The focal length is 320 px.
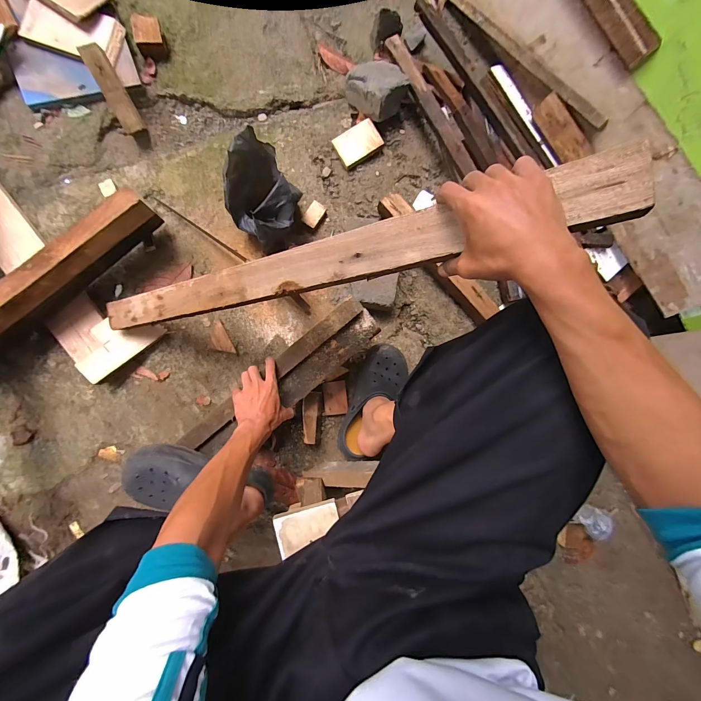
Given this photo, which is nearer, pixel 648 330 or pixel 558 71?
pixel 558 71

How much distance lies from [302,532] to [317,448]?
28.3 cm

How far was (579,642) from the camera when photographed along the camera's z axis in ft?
2.77

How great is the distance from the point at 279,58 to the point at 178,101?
0.28 meters

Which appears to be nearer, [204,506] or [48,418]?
[204,506]

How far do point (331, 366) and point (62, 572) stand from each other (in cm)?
47.0

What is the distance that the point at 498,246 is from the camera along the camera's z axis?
0.28 metres

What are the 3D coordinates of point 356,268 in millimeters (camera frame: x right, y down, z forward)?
(7, -103, 394)

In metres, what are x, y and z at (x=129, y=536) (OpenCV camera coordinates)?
(-0.304, 0.256, 0.434)

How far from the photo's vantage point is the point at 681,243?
0.71 meters

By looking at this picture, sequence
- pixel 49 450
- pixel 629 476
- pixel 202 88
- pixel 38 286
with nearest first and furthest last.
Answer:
pixel 629 476, pixel 38 286, pixel 49 450, pixel 202 88

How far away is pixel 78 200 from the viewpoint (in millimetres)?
732

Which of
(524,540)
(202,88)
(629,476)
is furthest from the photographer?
(202,88)

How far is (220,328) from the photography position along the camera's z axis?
28.60 inches

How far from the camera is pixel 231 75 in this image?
0.79 metres

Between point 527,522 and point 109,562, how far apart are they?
1.578 ft

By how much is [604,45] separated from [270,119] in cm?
76.6

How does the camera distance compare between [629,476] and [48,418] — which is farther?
[48,418]

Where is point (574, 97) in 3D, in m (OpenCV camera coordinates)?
(0.510, -0.576, 0.720)

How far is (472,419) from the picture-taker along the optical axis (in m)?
0.33

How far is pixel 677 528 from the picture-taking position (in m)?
0.24

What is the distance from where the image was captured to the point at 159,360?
28.48 inches

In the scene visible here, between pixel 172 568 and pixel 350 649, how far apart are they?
0.18 metres
